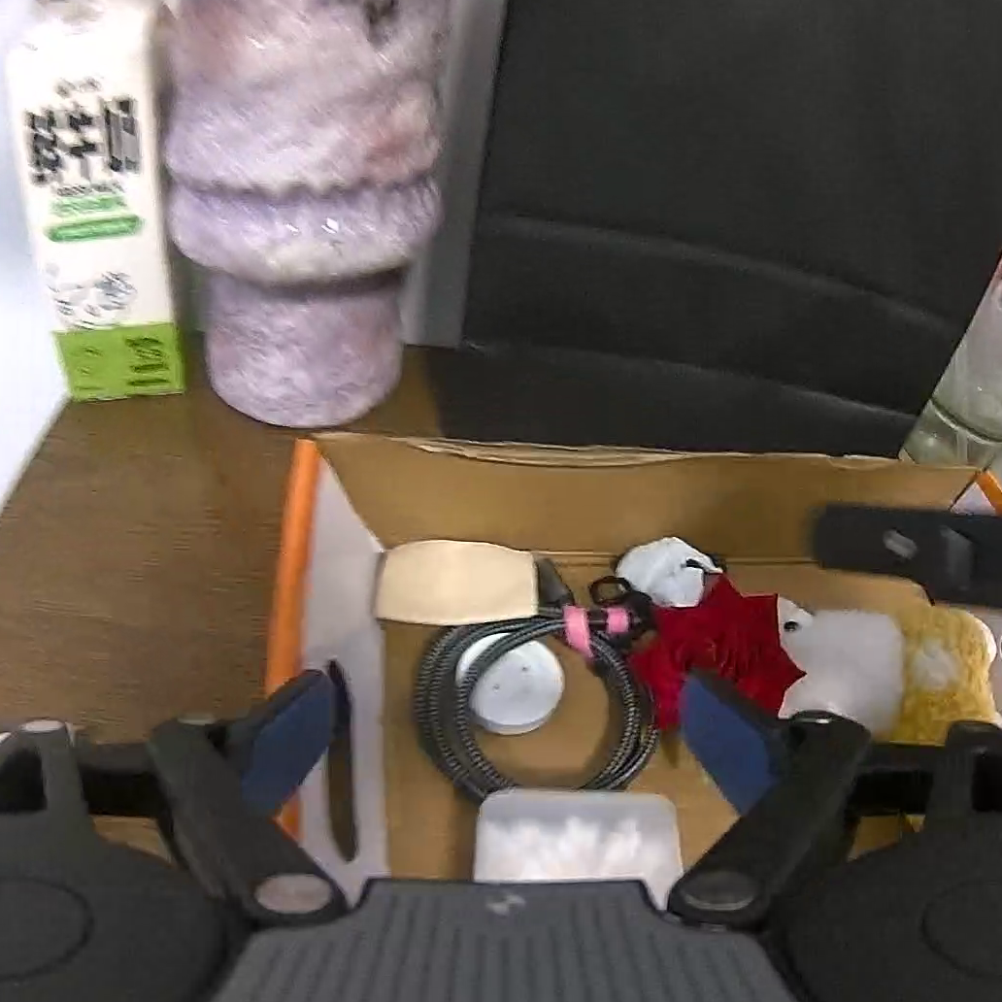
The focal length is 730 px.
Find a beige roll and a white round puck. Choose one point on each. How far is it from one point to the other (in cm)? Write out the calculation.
Beige roll: at (453, 584), depth ≈ 28.7 cm
White round puck: at (517, 686), depth ≈ 26.5 cm
Gap in the image plane ≈ 4.4 cm
Depth gap = 28.7 - 26.5 = 2.2 cm
Distance = sqrt(gap in the image plane^2 + depth gap^2) = sqrt(4.4^2 + 2.2^2) = 4.9 cm
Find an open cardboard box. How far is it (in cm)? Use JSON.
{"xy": [614, 476], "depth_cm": 28.8}
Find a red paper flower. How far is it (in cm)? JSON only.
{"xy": [720, 641], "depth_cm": 24.2}
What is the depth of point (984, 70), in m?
0.22
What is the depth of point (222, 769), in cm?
8.2
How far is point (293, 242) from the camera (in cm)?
27.9
